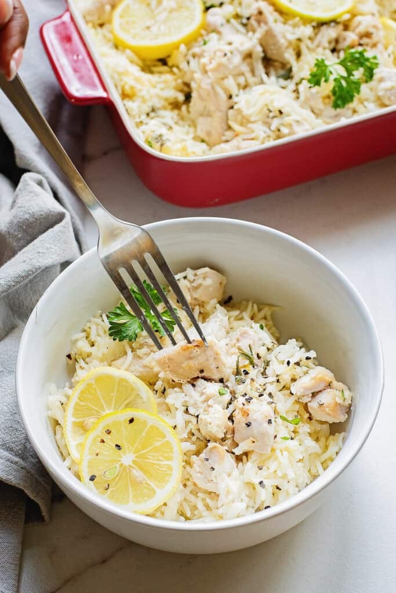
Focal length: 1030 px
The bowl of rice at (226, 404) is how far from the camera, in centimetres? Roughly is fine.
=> It's roughly 47 centimetres from the lens.
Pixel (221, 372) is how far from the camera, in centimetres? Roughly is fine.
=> It's roughly 48 centimetres from the lens.
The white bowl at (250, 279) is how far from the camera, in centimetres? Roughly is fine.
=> It's roughly 52 centimetres from the lens.
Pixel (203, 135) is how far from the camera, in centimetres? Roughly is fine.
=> It's roughly 60 centimetres from the lens.
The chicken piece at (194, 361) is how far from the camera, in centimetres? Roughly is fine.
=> It's roughly 47 centimetres from the lens.
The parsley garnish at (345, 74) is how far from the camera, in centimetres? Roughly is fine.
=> It's roughly 60 centimetres from the lens.
